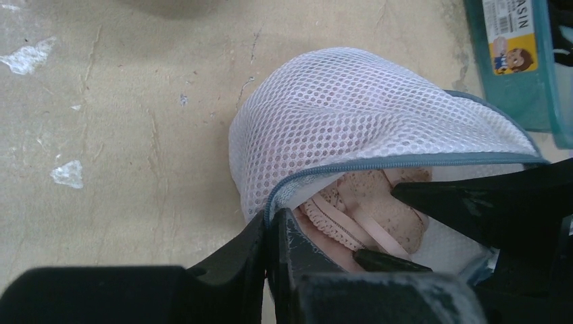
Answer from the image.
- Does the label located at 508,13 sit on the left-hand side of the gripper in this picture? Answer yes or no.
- no
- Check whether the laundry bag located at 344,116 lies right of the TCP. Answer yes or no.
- yes
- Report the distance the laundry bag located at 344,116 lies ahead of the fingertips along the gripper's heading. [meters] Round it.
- 0.03 meters
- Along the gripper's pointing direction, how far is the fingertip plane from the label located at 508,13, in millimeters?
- 259 millimeters
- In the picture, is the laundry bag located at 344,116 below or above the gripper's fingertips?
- above
